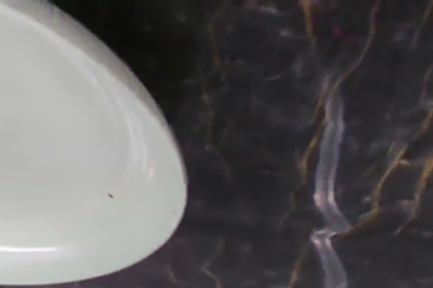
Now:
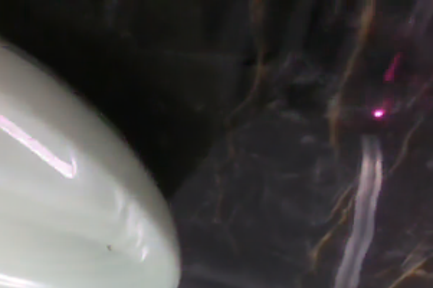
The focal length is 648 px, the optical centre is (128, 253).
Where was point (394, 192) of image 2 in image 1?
[370, 75]
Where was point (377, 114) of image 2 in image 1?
out of view
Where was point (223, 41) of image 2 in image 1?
out of view
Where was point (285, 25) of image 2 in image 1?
out of view
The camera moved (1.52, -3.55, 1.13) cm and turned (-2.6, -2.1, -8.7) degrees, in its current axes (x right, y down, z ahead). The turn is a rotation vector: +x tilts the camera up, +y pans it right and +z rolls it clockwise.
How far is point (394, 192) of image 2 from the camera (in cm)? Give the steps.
Match in image 1: (370, 75)
Lens distortion: small
Corrected for the turn = (370, 75) rotated by (2.6, 2.1, 8.7) degrees = (428, 82)
Disparity in y = 82 - 192 = -110 px
Pixels from centre = 82 - 253 = -171 px
Depth = (focal length * move down - pixels from centre * move ahead) / disparity = (648 * (-3.55) - (-171) * 1.13) / (-110) = (-2300.4 - (-193.23)) / (-110) = -2107.17 / (-110) = 19.2 cm
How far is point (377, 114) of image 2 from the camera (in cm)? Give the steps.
Match in image 1: out of view, so can't triangulate
Depth ~ 16.3 cm
